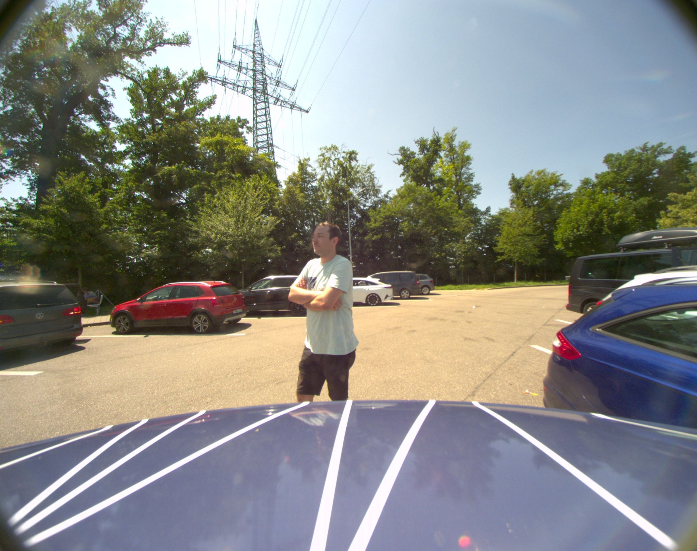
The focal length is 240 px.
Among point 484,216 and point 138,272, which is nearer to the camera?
point 138,272

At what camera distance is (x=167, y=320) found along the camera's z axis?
690 centimetres

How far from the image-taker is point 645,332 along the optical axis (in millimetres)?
1394

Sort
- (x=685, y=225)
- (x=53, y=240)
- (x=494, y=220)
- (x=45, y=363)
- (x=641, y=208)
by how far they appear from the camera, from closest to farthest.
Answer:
(x=45, y=363)
(x=53, y=240)
(x=685, y=225)
(x=494, y=220)
(x=641, y=208)

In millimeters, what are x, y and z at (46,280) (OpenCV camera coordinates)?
(-19748, 170, 15934)

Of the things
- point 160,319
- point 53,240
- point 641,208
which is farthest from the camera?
point 641,208

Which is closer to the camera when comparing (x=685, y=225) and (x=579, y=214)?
(x=685, y=225)

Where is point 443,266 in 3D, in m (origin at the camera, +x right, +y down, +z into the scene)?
(11.43, -1.49, 30.04)

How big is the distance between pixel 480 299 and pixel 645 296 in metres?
11.9

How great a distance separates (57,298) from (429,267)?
29301 millimetres

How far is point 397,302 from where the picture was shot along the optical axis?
1422 centimetres

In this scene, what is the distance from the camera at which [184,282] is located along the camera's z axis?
20.0m

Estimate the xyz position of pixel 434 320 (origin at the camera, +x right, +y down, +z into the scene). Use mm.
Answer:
(2919, 1474, 8465)

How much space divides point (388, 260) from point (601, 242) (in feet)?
67.1

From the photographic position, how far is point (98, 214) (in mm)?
12924

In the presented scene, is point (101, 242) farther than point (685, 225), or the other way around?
point (685, 225)

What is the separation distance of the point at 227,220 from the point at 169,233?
27.7 ft

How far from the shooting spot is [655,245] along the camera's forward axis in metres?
5.61

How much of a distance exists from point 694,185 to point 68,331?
92.1ft

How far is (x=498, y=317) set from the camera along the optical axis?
8738 mm

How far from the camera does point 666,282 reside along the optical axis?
324 centimetres

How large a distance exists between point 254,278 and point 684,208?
100ft

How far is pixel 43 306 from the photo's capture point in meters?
5.60
